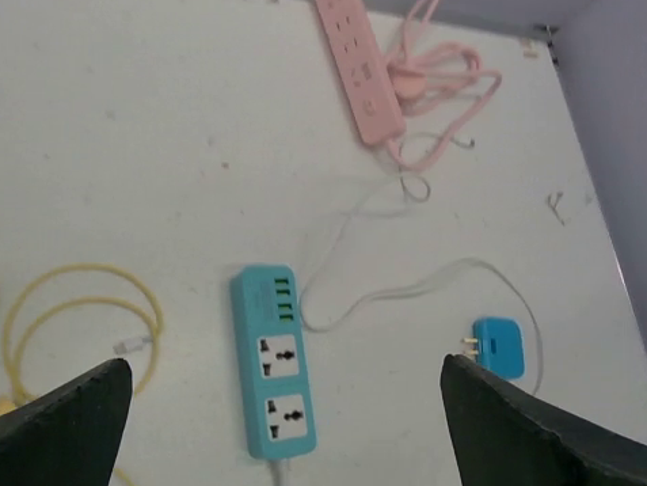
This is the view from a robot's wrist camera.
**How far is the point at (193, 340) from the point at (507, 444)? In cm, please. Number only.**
37.6

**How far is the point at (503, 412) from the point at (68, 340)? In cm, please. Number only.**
38.1

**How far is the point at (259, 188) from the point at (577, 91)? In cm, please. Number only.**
58.6

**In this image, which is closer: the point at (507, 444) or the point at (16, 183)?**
point at (507, 444)

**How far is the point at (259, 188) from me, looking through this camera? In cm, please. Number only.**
52.2

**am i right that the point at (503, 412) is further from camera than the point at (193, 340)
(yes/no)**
No.

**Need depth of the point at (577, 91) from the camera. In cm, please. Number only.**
84.0

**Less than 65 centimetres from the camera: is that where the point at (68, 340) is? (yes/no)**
Yes.

